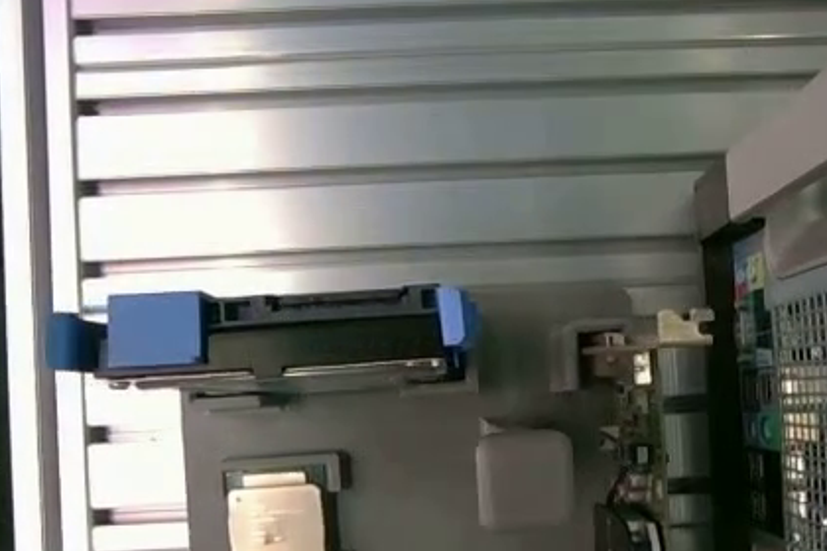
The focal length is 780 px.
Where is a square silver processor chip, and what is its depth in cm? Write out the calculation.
Position in the image: (274, 520)
Opposite edges: (229, 535), (323, 529)
Apparent size = sqrt((323 - 229)^2 + (535 - 529)^2) = 94 px
True size: about 4.3 cm
Depth = focal length * true size / apparent size = 780 * 4.3 / 94 = 35.7 cm
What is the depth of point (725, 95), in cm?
38.6
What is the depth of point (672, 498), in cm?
38.1
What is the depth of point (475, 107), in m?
0.38
